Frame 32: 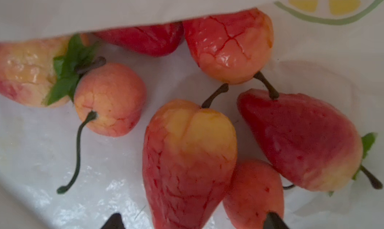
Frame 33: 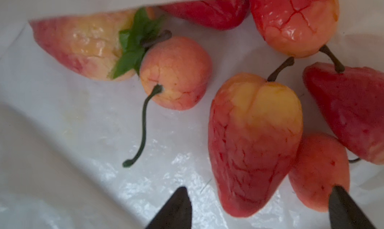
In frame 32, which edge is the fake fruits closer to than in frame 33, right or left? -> left
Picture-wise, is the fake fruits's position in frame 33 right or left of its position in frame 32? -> right
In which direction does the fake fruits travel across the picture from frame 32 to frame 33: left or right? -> right
